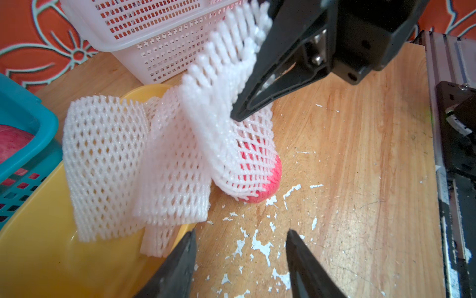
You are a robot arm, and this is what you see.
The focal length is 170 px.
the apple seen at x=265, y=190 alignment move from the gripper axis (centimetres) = right 2.6, down 3.2
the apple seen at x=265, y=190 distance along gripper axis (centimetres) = 7.3
